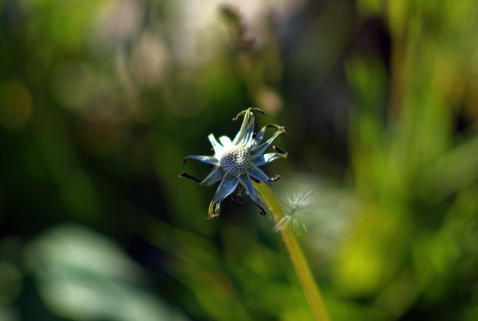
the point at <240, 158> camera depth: 17.7 centimeters
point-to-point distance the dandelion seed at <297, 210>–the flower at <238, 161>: 2.0 centimeters
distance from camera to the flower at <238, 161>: 17.7 centimeters
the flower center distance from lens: 17.7 centimeters
